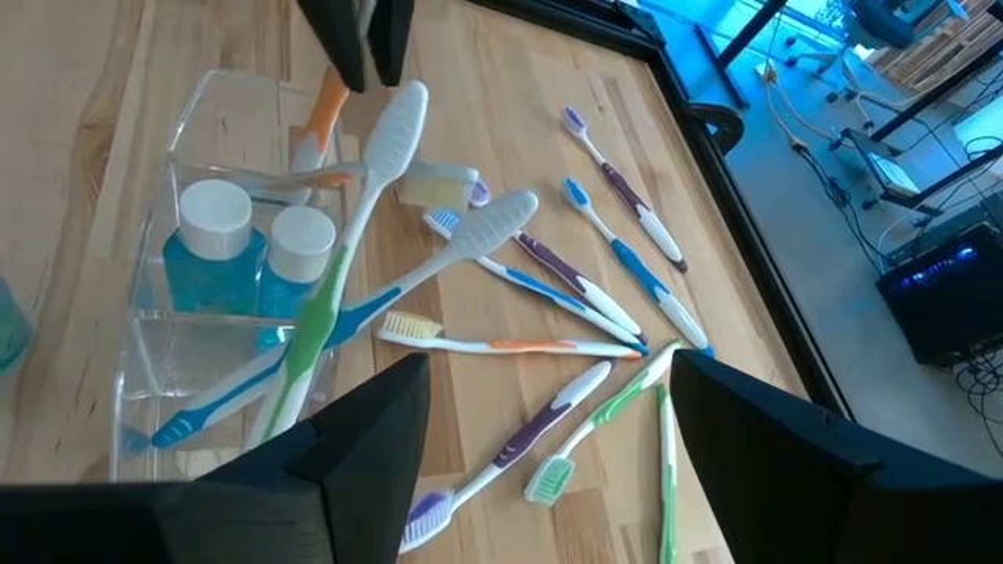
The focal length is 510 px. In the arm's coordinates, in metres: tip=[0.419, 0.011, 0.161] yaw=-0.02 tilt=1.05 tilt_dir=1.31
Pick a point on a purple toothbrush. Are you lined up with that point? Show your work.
Purple toothbrush: pixel (430, 516)
Going straight down, the gripper lands at: (394, 523)
Error right in the picture: about 0.015 m
Error up in the picture: about 0.003 m
Picture right, in the arm's axes = (cos(yaw), sin(yaw)) = (cos(-0.02), sin(-0.02)) = (1.000, -0.020)
Picture up, in the arm's axes = (-sin(yaw), cos(yaw)) = (0.020, 1.000)
Move = error right * picture right + error up * picture up = 0.015 * (1.000, -0.020) + 0.003 * (0.020, 1.000) = (0.015, 0.003) m
Target = tip + move = (0.419, 0.011) + (0.015, 0.003) = (0.434, 0.014) m
Distance to move = sqrt(0.015^2 + 0.003^2) = 0.015 m
Lined up (within 0.02 m)? 0.015 < 0.02, so yes
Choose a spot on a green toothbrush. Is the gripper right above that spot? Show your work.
Green toothbrush: pixel (544, 488)
Going straight down, the gripper lands at: (394, 523)
Error right in the picture: about 0.076 m
Error up in the picture: about 0.024 m
Picture right, in the arm's axes = (cos(yaw), sin(yaw)) = (cos(-0.02), sin(-0.02)) = (1.000, -0.020)
Picture up, in the arm's axes = (-sin(yaw), cos(yaw)) = (0.020, 1.000)
Move = error right * picture right + error up * picture up = 0.076 * (1.000, -0.020) + 0.024 * (0.020, 1.000) = (0.076, 0.022) m
Target = tip + move = (0.419, 0.011) + (0.076, 0.022) = (0.495, 0.033) m
Distance to move = sqrt(0.076^2 + 0.022^2) = 0.079 m
Lined up (within 0.02 m)? 0.079 >= 0.02, so no
